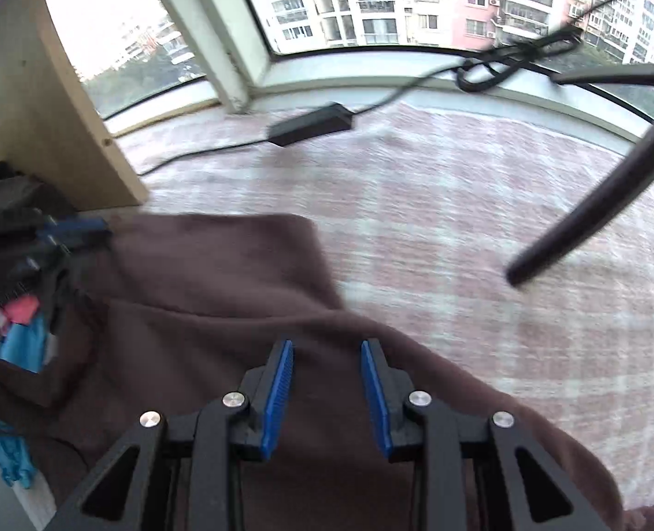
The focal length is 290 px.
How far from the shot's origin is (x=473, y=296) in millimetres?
148

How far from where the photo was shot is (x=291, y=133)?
0.202m

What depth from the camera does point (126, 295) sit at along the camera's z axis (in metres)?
0.190

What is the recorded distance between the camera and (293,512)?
0.112 meters

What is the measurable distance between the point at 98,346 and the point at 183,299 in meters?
0.111

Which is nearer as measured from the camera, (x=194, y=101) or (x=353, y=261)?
(x=353, y=261)

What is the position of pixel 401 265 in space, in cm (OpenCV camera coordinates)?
(4.4, 0.0, 16.4)

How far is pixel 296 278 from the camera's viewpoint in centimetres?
17.3

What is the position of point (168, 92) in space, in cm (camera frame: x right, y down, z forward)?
(-22.2, -24.5, 29.7)

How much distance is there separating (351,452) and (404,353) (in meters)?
0.060

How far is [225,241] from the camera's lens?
0.641 feet

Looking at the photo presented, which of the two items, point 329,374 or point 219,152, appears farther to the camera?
point 219,152

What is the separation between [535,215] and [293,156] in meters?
0.188

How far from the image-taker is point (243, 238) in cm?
19.3

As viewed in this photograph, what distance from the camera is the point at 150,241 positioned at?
0.209 metres

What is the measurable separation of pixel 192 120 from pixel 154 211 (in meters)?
0.133

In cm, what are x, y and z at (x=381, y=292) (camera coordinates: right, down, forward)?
(3.1, 1.6, 16.0)

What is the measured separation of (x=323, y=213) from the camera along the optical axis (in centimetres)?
18.8

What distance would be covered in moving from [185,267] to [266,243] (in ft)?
0.213

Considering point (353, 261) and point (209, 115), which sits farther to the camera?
point (209, 115)

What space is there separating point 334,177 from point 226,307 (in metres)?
0.117
